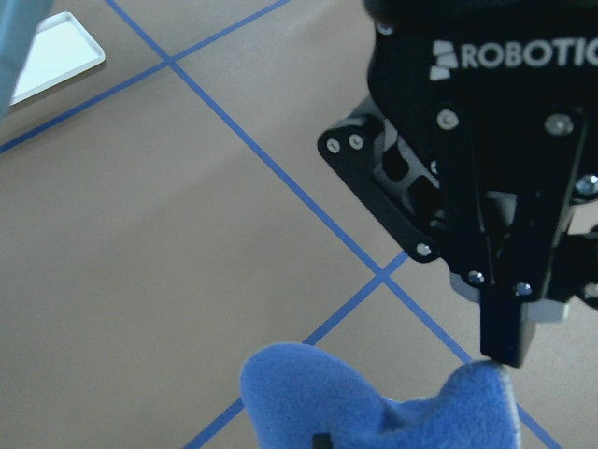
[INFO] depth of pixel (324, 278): 18 in
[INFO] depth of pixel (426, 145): 5 in
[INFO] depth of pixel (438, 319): 18 in
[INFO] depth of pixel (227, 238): 19 in
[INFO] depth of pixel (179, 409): 16 in
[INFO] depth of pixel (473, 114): 5 in
